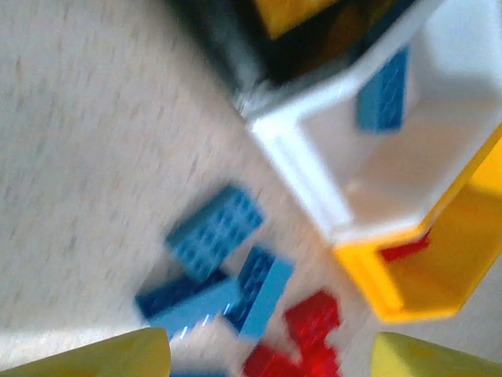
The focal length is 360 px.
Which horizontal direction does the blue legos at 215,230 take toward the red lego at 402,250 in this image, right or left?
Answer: right
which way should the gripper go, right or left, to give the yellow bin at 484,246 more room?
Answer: left
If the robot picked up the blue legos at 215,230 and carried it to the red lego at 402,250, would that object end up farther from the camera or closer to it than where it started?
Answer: farther
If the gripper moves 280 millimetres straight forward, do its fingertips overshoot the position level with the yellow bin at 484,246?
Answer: Yep.
